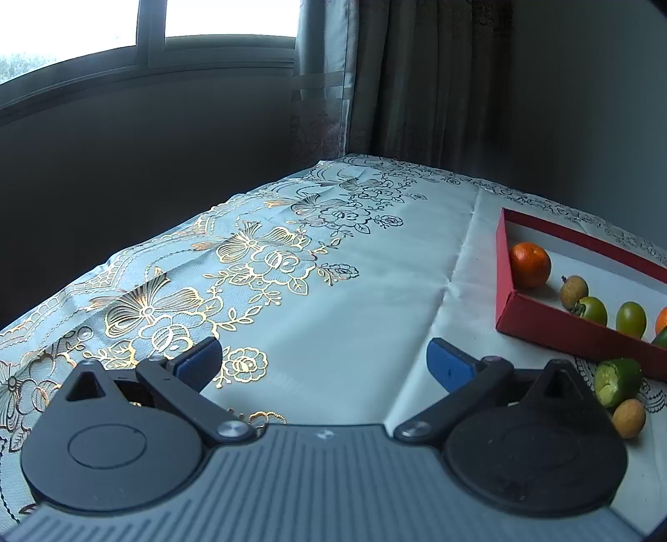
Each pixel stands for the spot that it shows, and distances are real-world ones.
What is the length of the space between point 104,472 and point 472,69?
4.118 ft

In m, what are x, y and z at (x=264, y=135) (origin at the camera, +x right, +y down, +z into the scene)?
(-0.156, -0.334, 0.743)

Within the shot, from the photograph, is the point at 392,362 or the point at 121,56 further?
the point at 121,56

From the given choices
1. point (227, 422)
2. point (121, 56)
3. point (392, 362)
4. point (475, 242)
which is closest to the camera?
point (227, 422)

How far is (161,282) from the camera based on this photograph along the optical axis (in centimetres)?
22.4

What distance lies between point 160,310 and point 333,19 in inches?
27.78

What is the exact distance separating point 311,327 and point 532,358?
15.6 centimetres

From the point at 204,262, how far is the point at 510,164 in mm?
1286

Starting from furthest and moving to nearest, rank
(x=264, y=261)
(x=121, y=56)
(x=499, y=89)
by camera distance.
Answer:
(x=499, y=89) > (x=121, y=56) > (x=264, y=261)

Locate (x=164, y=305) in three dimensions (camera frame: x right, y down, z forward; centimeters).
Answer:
(-11.6, 3.0, 20.2)

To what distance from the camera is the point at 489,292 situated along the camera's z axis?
0.23 metres

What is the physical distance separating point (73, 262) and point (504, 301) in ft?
2.74

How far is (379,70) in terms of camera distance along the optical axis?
2.006 feet

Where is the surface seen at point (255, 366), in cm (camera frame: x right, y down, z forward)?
(-3.9, 5.7, 16.6)

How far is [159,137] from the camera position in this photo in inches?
23.57

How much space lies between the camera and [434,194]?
0.44 m

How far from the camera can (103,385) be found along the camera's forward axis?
7.0cm

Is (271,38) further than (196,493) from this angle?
Yes

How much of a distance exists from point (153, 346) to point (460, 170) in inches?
39.09

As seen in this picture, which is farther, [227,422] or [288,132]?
[288,132]

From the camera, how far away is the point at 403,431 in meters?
0.06

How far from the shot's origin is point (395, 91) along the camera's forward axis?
631mm

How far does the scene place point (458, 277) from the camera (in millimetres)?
252
